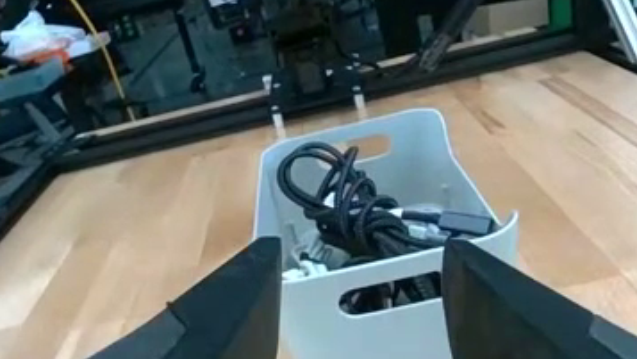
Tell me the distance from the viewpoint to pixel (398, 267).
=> around 284 millimetres
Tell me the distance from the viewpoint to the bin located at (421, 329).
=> around 306 millimetres
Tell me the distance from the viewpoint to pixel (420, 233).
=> around 350 millimetres
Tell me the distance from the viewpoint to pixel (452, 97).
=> around 699 millimetres
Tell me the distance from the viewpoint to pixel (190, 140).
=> around 779 millimetres
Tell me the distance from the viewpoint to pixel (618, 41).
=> around 712 millimetres
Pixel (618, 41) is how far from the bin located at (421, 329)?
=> around 571 millimetres
